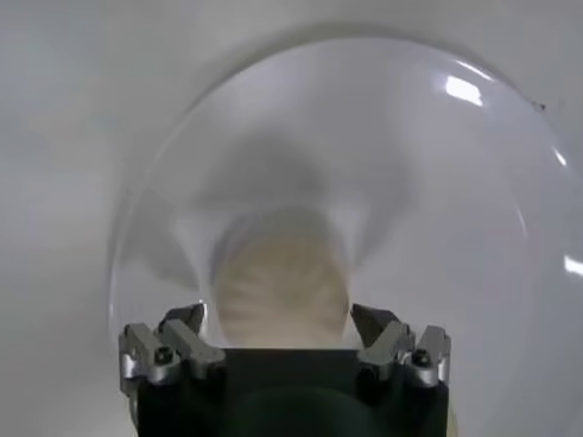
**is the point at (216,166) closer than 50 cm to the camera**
yes

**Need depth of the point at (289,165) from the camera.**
roughly 25 cm

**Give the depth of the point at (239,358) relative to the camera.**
roughly 16 cm

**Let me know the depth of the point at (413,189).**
roughly 27 cm

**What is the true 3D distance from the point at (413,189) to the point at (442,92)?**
roughly 7 cm

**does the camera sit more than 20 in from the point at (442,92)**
no

